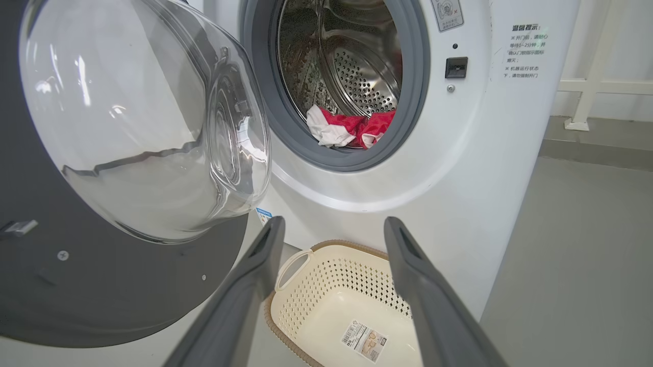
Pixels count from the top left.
(1) Estimate how far from the lens the basket is. Measure in m. Just the number.
Solution: 0.598
(2) Distance of the spot at pixel <468, 213> from the lens? Measure in m. Just the number.
Solution: 0.356
